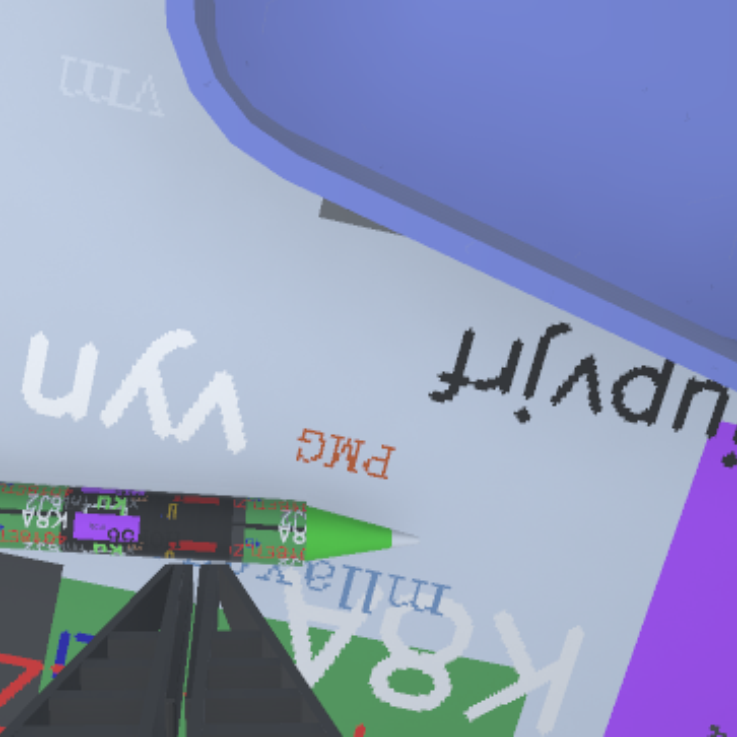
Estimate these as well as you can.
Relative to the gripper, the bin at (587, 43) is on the right.
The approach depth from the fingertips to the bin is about 4.1 cm.
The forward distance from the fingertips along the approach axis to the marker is 3.2 cm.
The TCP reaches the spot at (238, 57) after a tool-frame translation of 0.6 cm right, 8.1 cm up and 4.2 cm forward.
